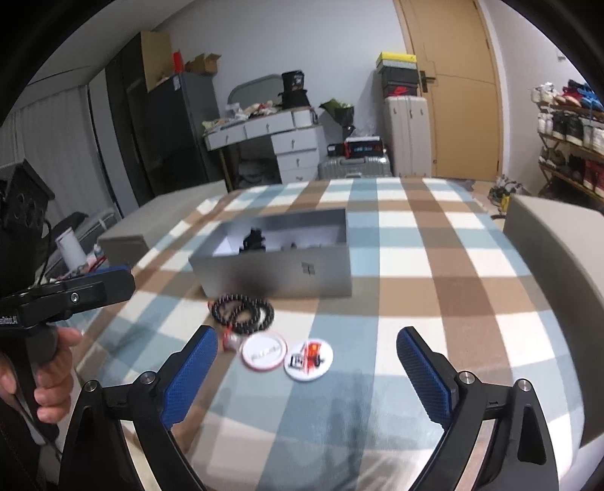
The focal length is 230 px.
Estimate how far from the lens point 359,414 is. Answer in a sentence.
The depth is 13.9 cm.
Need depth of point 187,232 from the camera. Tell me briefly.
About 50.0 cm from the camera.
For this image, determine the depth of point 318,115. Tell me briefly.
Roughly 171.3 cm.
